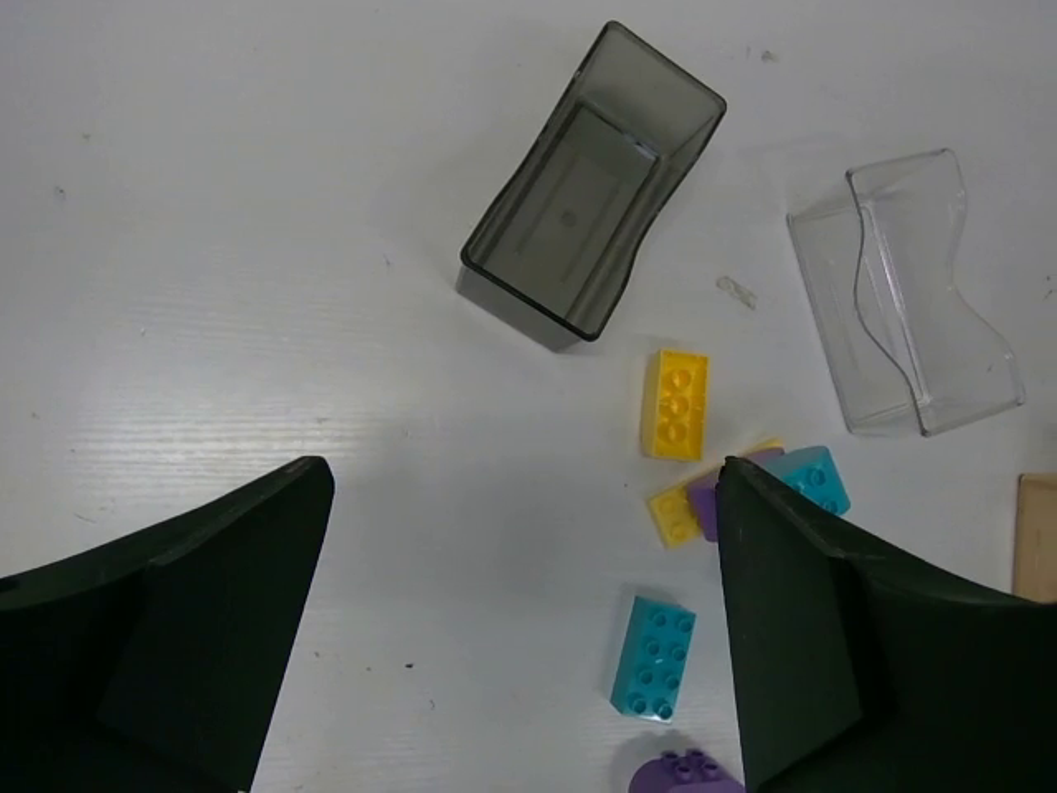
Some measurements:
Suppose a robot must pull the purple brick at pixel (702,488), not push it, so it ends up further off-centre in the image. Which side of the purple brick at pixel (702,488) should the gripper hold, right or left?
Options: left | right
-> right
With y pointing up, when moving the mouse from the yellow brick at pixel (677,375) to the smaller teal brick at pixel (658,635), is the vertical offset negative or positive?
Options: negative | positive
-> negative
